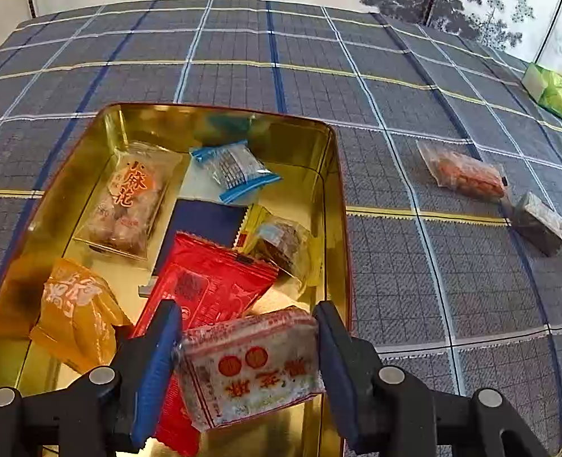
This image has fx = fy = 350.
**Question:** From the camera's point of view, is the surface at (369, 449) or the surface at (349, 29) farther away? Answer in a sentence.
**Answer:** That would be the surface at (349, 29).

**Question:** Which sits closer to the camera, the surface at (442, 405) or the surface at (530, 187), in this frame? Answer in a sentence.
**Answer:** Pretty sure it's the surface at (442, 405).

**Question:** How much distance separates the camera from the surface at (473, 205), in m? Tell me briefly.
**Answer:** 0.286 metres or so.

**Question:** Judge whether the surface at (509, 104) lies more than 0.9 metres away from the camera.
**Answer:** Nope

